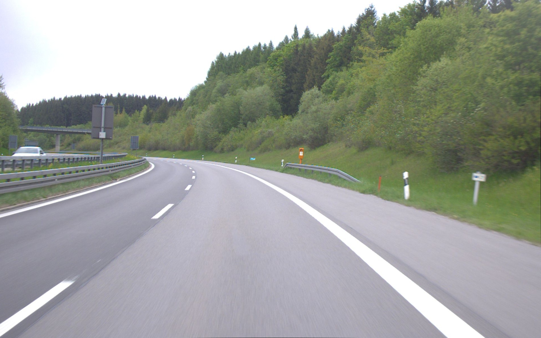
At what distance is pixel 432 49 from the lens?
69.3 m

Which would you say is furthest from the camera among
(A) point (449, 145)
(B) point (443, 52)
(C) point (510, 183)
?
(B) point (443, 52)

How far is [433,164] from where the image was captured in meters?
54.2

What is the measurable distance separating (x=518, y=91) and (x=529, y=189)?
22.3 ft

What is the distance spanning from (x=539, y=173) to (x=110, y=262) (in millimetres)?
23111

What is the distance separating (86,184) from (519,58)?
1790 cm

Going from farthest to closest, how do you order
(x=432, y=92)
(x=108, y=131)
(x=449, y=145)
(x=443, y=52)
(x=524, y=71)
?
(x=443, y=52)
(x=108, y=131)
(x=432, y=92)
(x=449, y=145)
(x=524, y=71)

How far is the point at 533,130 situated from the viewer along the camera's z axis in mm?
35497

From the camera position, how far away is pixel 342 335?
8014 millimetres

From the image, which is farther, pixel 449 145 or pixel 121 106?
pixel 121 106

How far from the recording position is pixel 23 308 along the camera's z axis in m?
9.54

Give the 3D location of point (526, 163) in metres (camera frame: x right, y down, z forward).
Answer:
(9.47, -0.09, 35.50)

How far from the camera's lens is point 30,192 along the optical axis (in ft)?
98.2

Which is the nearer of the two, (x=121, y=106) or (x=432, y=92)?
(x=432, y=92)

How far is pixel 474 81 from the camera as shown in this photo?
157 feet

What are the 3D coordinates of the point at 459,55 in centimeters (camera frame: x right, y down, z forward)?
(1293, -743, 6524)

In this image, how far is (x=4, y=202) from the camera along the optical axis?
25.8 m

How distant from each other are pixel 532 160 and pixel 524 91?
290 centimetres

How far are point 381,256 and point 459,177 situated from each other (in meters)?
31.3

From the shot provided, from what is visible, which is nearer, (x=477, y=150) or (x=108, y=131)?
(x=477, y=150)

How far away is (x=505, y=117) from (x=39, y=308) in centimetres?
2918

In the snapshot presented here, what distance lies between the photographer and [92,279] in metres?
11.8

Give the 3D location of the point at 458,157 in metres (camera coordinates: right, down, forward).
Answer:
(9.10, -0.37, 46.37)
